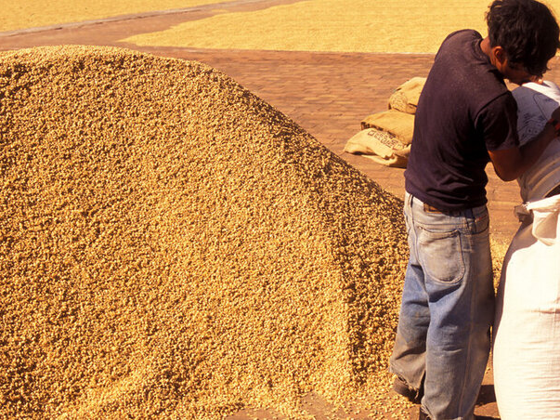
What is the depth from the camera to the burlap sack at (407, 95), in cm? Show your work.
Edges: (414, 77), (402, 112)
Real span across the line of sight ≈ 30.2 cm
Span in the image = sqrt((414 - 402)^2 + (112 - 77)^2) = 37 px
Focal length ≈ 740 px
Depth = focal length * real span / span in the image = 740 * 30.2 / 37 = 604.0 cm
